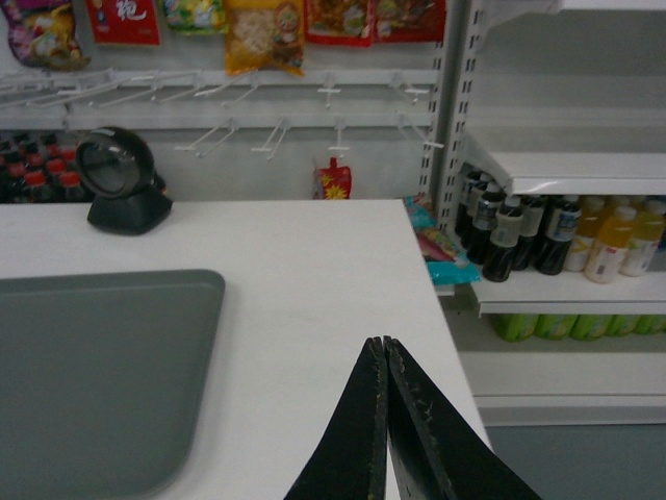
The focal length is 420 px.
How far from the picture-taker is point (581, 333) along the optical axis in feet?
3.761

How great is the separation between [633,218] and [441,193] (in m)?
0.438

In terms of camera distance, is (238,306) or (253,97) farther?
(253,97)

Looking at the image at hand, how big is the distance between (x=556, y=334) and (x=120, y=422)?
44.08 inches

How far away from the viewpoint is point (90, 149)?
527mm

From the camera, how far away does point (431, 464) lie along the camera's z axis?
0.216ft

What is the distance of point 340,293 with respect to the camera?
46.5 cm

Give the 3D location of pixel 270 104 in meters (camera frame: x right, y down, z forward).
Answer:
(-0.170, -0.361, 0.981)

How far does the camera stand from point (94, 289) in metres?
0.457

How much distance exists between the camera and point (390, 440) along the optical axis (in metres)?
0.090

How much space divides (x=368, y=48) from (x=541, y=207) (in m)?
0.523

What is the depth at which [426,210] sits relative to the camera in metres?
1.075

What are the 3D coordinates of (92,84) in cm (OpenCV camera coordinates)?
(-56.0, -38.9, 93.3)

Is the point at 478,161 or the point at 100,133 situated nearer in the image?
the point at 100,133

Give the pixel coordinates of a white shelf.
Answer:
(561, 168)

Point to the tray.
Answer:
(94, 374)

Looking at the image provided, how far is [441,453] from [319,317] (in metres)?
0.369

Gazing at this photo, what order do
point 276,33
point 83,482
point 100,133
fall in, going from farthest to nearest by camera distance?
point 276,33
point 100,133
point 83,482

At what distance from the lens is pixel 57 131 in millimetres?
993
